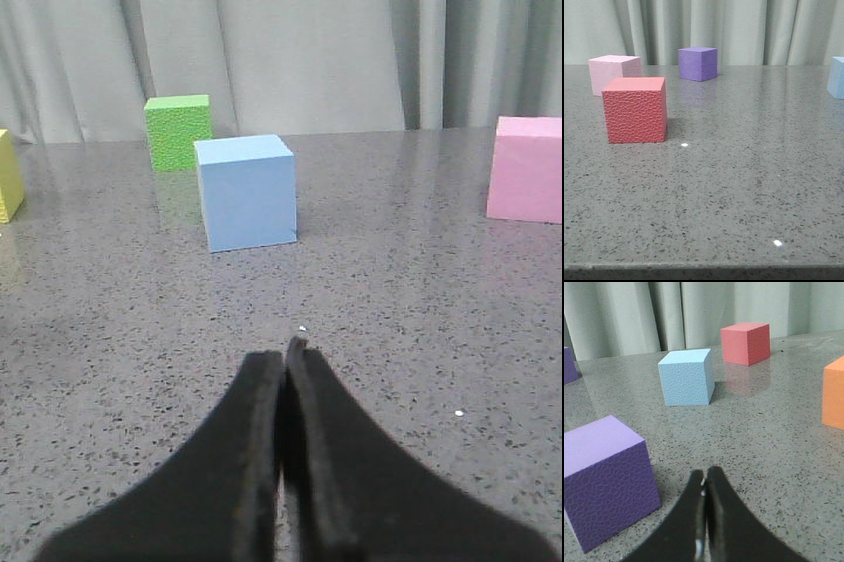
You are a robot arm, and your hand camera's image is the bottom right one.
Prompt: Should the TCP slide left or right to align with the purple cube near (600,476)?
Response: Left, that's it.

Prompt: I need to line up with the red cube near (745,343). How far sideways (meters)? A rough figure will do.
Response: Estimate: 0.06 meters right.

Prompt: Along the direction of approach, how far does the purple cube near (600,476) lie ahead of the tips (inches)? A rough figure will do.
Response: 3 inches in the pointing direction.

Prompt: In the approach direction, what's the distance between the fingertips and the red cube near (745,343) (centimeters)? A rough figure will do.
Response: 41 centimeters or so.

